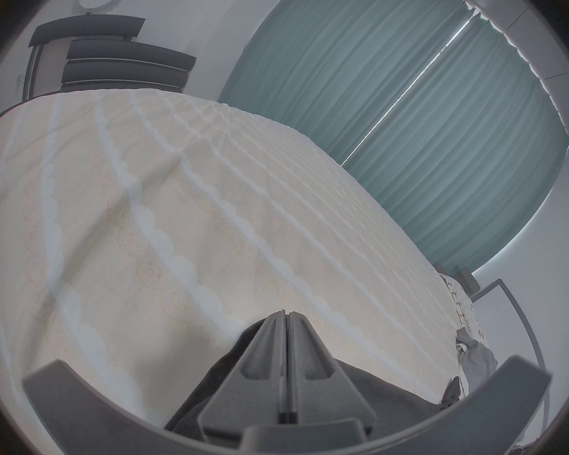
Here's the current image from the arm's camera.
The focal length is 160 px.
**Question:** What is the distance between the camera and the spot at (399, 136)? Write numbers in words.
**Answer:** One hundred seven centimetres.

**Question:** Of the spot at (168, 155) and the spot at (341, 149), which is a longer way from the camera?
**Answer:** The spot at (341, 149).

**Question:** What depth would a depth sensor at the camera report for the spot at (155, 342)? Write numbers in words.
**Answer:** Seven centimetres.

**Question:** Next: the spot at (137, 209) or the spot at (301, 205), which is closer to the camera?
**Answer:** The spot at (137, 209).

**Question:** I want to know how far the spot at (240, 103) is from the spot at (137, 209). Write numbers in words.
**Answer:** Two hundred eight centimetres.

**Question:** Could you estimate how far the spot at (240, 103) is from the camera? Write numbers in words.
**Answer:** One hundred fifty-nine centimetres.

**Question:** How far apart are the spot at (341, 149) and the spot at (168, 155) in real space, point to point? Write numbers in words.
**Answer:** One hundred forty-four centimetres.

